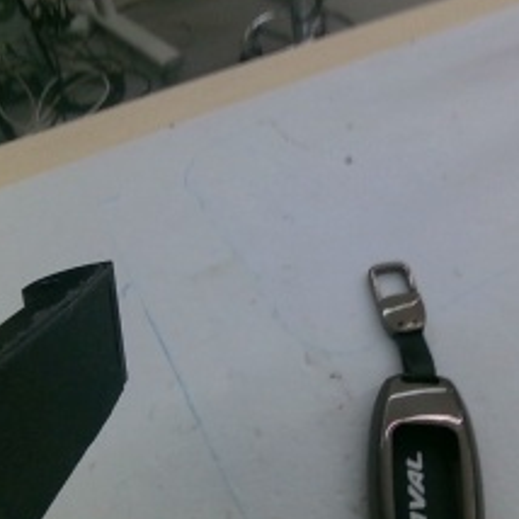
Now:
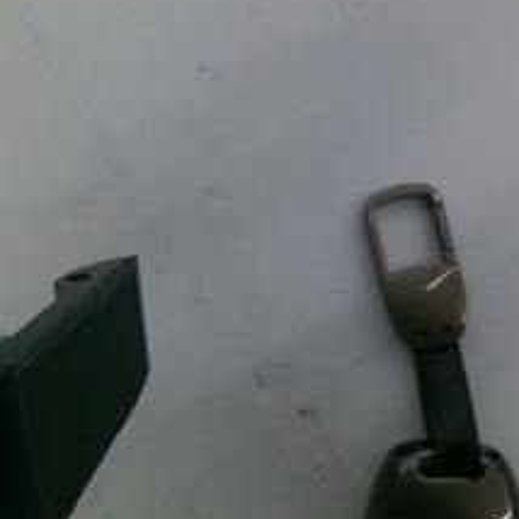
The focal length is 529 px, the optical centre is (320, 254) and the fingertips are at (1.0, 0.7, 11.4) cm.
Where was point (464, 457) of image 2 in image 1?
[428, 378]
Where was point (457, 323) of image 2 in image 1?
[421, 320]
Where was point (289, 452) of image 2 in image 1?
[323, 398]
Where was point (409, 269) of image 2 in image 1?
[394, 295]
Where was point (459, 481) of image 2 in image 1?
[425, 386]
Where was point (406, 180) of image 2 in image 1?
[391, 259]
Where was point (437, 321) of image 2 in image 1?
[409, 318]
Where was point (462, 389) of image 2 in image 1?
[425, 350]
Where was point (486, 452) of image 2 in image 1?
[441, 378]
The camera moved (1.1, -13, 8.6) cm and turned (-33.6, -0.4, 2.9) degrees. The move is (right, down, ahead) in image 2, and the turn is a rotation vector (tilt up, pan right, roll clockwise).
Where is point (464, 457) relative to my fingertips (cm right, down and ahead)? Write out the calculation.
In image 1: (428, 378)
Lens distortion: small
Corrected for the turn = (428, 378) rotated by (33.6, 0.4, -2.9) degrees = (435, 51)
Shift in y = 51 - 457 = -406 px
Pixels from centre = 51 - 254 = -203 px
Depth = (focal length * move down - pixels from centre * move ahead) / shift = (529 * (-13) - (-203) * 8.6) / (-406) = (-6877 - (-1745.8)) / (-406) = -5131.2 / (-406) = 12.6 cm
Right of the camera = (x - centre x) * depth / focal length = (464 - 320) * 12.6 / 529 = 3.4 cm
Down from the camera = (y - centre y) * depth / focal length = (457 - 254) * 12.6 / 529 = 4.8 cm
Offset = (right, down, depth) - fingertips = (3.4, 4.8, 12.6) - (1.0, 0.7, 11.4) = (2.4, 4.1, 1.2) cm
Would the fingertips close on that exact spot? no
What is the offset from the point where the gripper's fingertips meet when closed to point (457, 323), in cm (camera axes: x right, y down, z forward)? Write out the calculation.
In image 1: (421, 320)
Lens distortion: small
Corrected for the turn = (421, 320) rotated by (33.6, 0.4, -2.9) degrees = (431, -16)
Shift in y = -16 - 323 = -339 px
Pixels from centre = -16 - 254 = -270 px
Depth = (focal length * move down - pixels from centre * move ahead) / shift = (529 * (-13) - (-270) * 8.6) / (-339) = (-6877 - (-2322)) / (-339) = -4555 / (-339) = 13.4 cm
Right of the camera = (x - centre x) * depth / focal length = (457 - 320) * 13.4 / 529 = 3.5 cm
Down from the camera = (y - centre y) * depth / focal length = (323 - 254) * 13.4 / 529 = 1.7 cm
Offset = (right, down, depth) - fingertips = (3.5, 1.7, 13.4) - (1.0, 0.7, 11.4) = (2.5, 1.0, 2.0) cm
Would the fingertips close on that exact spot? no
